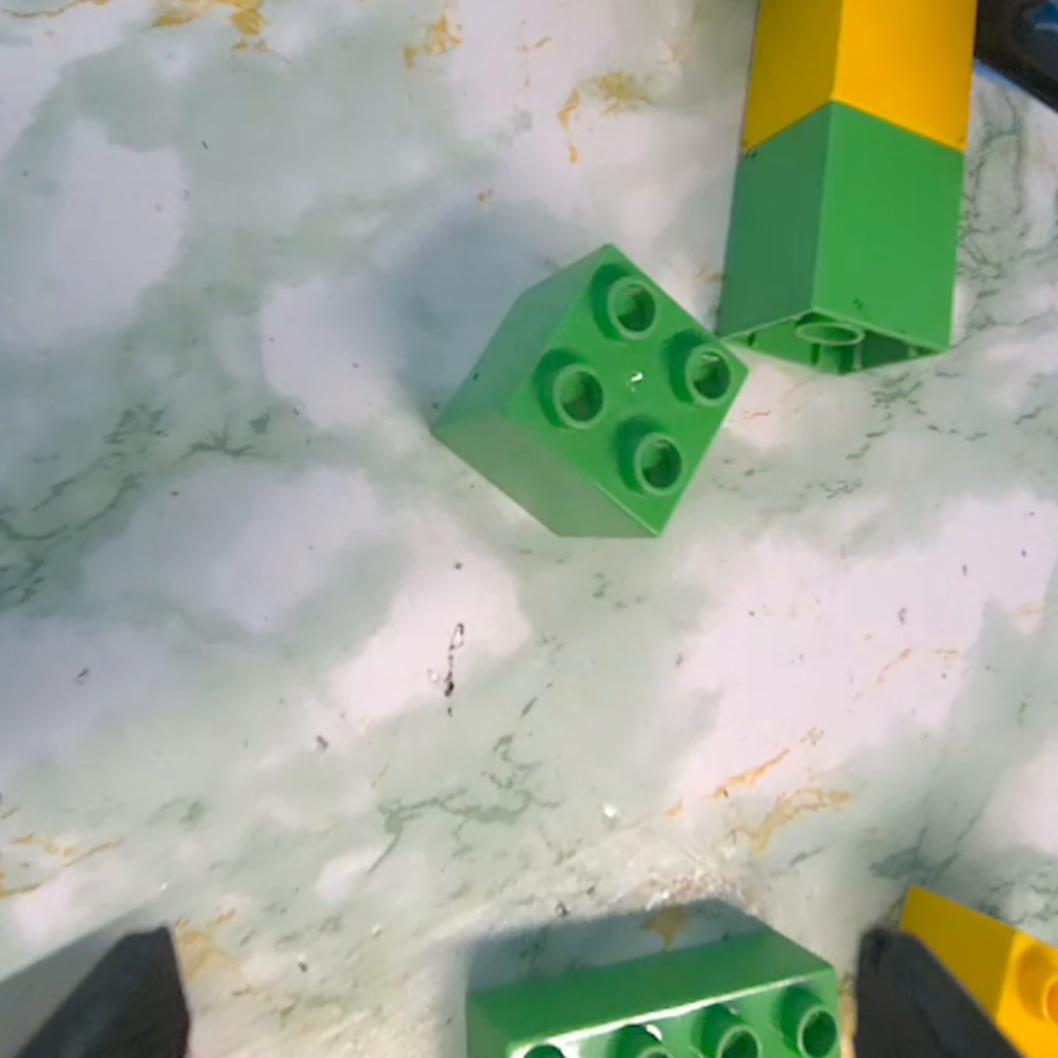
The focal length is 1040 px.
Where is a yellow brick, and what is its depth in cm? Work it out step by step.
Location: (866, 10)
Opposite edges: (758, 25), (973, 39)
Span in pixels = √((973 − 758)² + (39 − 25)²) = 215 px
Actual span ≈ 4.1 cm
Distance from the camera = focal length × actual span ÷ span in pixels = 1040 × 4.1 ÷ 215 = 19.8 cm
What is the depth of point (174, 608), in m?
0.17
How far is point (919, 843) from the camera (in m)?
0.22
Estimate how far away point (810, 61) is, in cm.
20.1
